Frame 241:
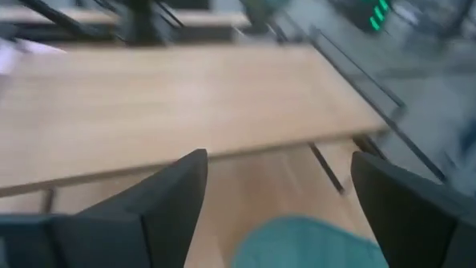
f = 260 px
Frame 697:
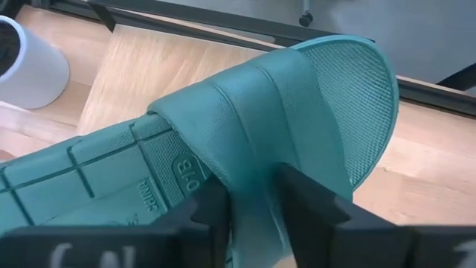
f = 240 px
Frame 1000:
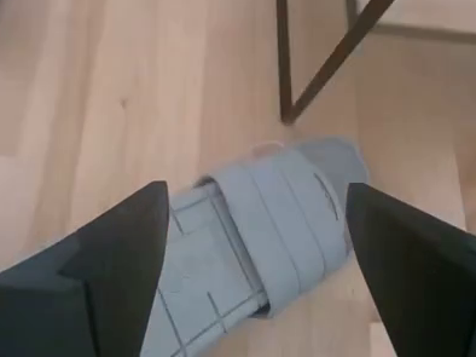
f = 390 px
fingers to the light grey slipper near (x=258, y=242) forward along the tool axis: 11.2 centimetres
